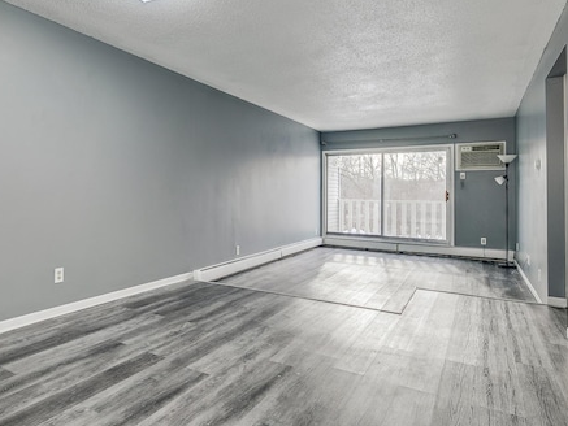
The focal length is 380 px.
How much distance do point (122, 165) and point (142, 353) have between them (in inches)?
74.2

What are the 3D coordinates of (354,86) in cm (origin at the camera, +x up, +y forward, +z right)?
(158, 488, 84)

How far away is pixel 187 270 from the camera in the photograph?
439cm

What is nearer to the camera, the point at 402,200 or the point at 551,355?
the point at 551,355

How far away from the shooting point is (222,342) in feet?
8.77

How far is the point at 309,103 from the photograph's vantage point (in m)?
5.74

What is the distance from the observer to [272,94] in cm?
522

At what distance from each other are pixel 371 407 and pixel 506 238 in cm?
582

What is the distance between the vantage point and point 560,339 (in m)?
3.04

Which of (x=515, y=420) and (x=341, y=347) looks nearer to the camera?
(x=515, y=420)

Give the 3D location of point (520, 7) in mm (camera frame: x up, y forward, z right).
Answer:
(1507, 3025, 1692)

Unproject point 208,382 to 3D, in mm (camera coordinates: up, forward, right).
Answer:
(-947, 2098, -432)

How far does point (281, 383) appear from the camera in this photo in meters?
2.14

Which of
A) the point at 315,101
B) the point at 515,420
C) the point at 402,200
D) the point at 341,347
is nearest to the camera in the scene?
the point at 515,420

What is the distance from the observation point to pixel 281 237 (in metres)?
6.64

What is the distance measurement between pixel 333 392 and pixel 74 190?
99.7 inches

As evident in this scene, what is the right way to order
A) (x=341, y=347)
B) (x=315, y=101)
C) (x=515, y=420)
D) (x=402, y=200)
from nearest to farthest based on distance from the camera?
(x=515, y=420)
(x=341, y=347)
(x=315, y=101)
(x=402, y=200)

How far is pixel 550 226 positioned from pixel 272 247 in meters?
3.66

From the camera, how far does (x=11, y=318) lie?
2592mm

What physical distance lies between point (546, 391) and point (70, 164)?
3543 mm

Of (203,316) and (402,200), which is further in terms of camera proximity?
(402,200)

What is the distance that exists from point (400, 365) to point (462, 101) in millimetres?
4583

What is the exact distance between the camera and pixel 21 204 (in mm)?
2636
